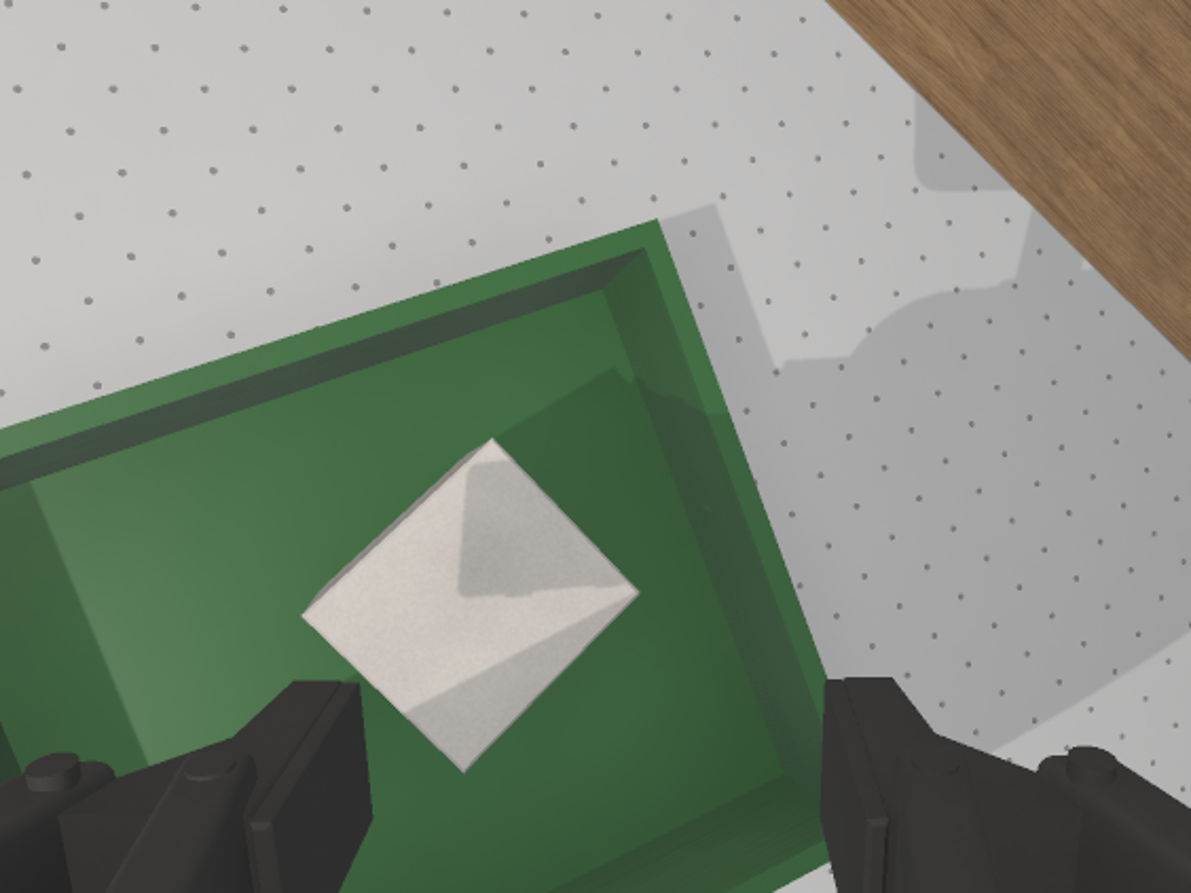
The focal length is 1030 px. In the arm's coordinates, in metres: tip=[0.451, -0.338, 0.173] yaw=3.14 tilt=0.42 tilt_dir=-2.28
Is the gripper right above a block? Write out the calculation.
Block: at (470, 604)
Where the gripper would land: (506, 651)
Error right in the picture ≈ -0.007 m
Error up in the picture ≈ 0.010 m
Picture right, in the arm's axes = (cos(yaw), sin(yaw)) = (cos(3.14), sin(3.14)) = (-1.000, 0.002)
Picture up, in the arm's axes = (-sin(yaw), cos(yaw)) = (-0.002, -1.000)
Move = error right · picture right + error up · picture up = -0.007 · (-1.000, 0.002) + 0.010 · (-0.002, -1.000) = (0.007, -0.010) m
New position = tip + move = (0.451, -0.338) + (0.007, -0.010) = (0.458, -0.348) m
Distance to move = √(0.007² + (-0.010)²) = 0.012 m
Lined up (within 0.02 m)? 0.012 < 0.02, so yes
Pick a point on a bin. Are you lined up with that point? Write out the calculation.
Bin: at (320, 456)
Where the gripper would land: (506, 651)
Error right in the picture ≈ -0.040 m
Error up in the picture ≈ 0.043 m
Picture right, in the arm's axes = (cos(yaw), sin(yaw)) = (cos(3.14), sin(3.14)) = (-1.000, 0.002)
Picture up, in the arm's axes = (-sin(yaw), cos(yaw)) = (-0.002, -1.000)
Move = error right · picture right + error up · picture up = -0.040 · (-1.000, 0.002) + 0.043 · (-0.002, -1.000) = (0.040, -0.043) m
New position = tip + move = (0.451, -0.338) + (0.040, -0.043) = (0.491, -0.381) m
Distance to move = √(0.040² + (-0.043)²) = 0.059 m
Lined up (within 0.02 m)? 0.059 ≥ 0.02, so no
